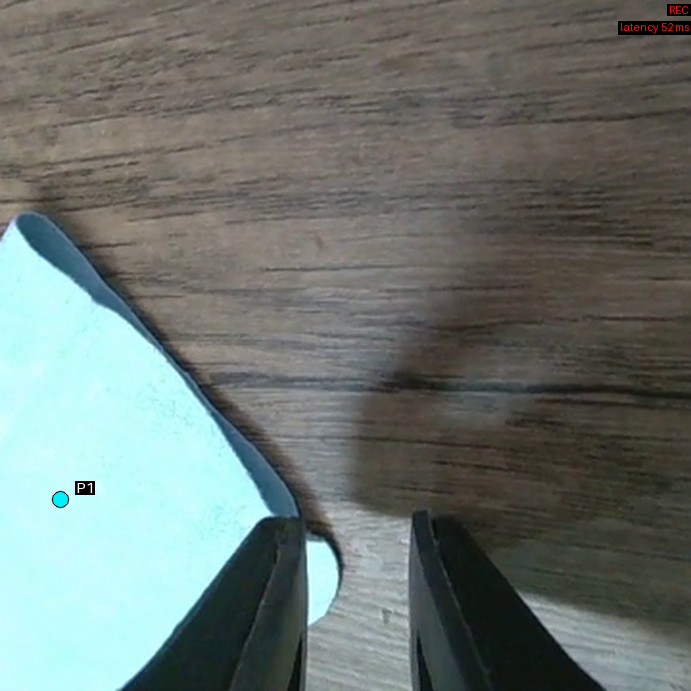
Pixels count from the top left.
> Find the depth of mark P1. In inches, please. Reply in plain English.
About 5.0 inches from the camera.
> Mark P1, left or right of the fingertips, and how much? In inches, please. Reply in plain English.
2.0 inches to the left, roughly.
